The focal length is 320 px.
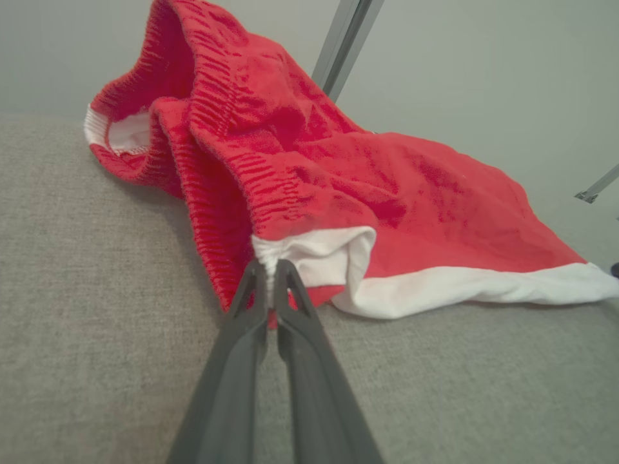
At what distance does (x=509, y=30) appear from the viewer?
0.561m

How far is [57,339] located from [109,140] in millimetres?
110

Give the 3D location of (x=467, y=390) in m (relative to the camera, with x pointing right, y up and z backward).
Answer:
(0.068, -0.068, -0.137)

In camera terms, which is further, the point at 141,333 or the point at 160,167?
the point at 160,167

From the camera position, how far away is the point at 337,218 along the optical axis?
0.420 ft

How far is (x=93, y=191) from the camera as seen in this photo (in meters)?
0.143

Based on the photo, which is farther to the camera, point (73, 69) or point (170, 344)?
point (73, 69)

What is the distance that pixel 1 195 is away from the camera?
0.121 meters

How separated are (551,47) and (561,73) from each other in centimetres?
7.9

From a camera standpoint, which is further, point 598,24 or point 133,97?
point 598,24

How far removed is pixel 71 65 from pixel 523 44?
2.363 feet

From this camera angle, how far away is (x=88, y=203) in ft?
0.444

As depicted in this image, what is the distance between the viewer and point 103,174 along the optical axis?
0.155 metres

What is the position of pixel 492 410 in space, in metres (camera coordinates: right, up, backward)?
(0.077, -0.075, -0.134)

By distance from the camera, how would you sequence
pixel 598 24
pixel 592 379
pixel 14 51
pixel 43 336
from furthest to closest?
pixel 598 24 > pixel 14 51 > pixel 592 379 > pixel 43 336

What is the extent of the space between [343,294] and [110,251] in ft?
0.323

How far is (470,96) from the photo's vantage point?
2.113 feet

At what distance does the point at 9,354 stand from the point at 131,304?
0.037 metres

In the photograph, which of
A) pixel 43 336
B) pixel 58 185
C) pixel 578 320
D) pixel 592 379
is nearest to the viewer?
pixel 43 336

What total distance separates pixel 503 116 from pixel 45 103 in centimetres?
82.9

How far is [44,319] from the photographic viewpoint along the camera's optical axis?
93 millimetres

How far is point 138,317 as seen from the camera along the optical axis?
105 millimetres

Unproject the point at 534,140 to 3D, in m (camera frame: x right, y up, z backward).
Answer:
(0.536, 0.218, -0.802)
